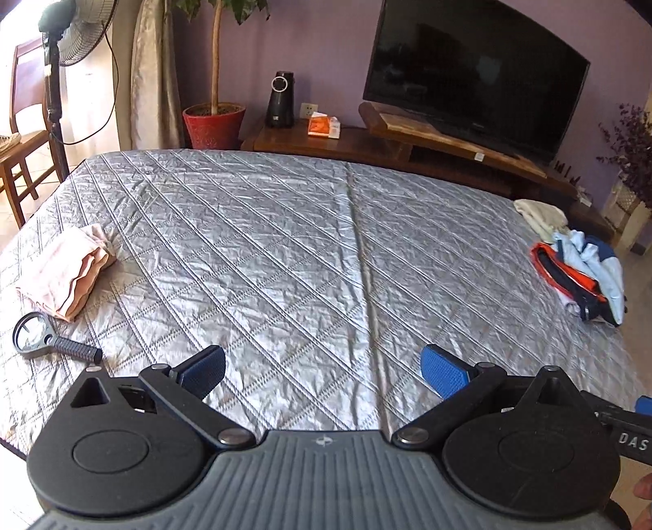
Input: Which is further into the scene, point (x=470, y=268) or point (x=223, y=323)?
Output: Point (x=470, y=268).
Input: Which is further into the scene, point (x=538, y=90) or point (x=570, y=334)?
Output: Point (x=538, y=90).
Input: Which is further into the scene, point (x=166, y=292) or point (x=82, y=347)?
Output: Point (x=166, y=292).
